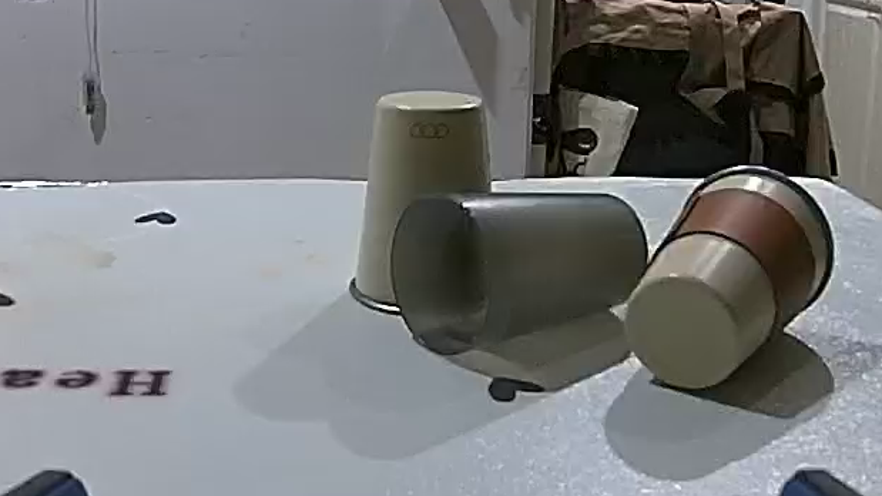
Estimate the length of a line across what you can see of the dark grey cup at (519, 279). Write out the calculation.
Physical span ~ 6.6 cm
Endpoints: (514, 191), (523, 336)
Span in the image = sqrt((523 - 514)**2 + (336 - 191)**2) = 145 px
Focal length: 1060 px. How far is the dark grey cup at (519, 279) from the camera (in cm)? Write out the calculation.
Depth = focal length * physical span / span in the image = 1060 * 6.6 / 145 = 48.2 cm
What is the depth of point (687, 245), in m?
0.454
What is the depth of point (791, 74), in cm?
151.1
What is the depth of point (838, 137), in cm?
257.5
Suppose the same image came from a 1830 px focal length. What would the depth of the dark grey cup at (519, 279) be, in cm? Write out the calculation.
Depth = focal length * physical span / span in the image = 1830 * 6.6 / 145 = 83.3 cm
